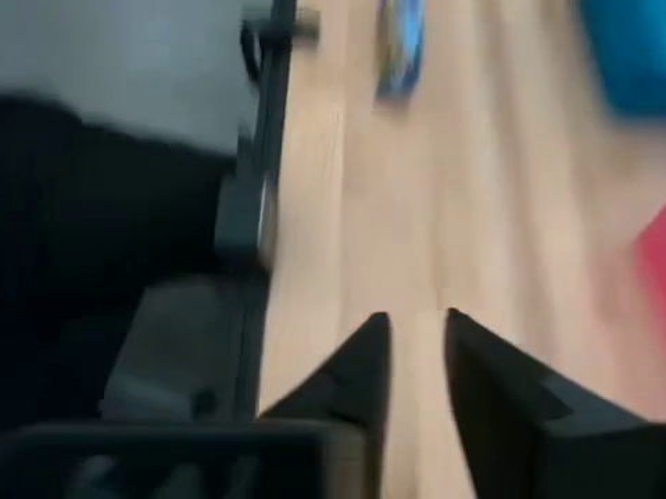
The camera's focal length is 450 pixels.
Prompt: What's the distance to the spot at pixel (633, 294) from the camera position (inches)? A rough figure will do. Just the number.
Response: 11

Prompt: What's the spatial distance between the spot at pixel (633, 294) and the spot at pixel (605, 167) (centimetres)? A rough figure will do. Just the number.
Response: 10

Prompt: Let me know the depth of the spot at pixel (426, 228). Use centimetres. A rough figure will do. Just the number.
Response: 30

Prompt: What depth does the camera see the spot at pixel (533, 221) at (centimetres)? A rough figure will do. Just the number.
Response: 30

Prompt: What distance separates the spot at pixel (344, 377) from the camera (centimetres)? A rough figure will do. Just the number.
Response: 7

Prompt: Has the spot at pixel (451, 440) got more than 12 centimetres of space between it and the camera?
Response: Yes

